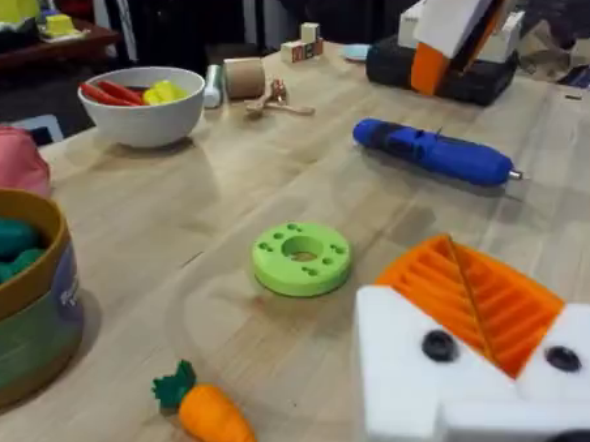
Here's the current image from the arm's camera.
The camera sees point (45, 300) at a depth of 30.3 cm.
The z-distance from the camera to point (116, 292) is 41.3 cm.
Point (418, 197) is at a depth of 53.0 cm.
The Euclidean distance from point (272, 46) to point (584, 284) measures 246.2 cm.
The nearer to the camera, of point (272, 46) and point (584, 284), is point (584, 284).
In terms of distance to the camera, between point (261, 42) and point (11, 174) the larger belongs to point (261, 42).
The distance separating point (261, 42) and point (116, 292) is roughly 235.7 cm.
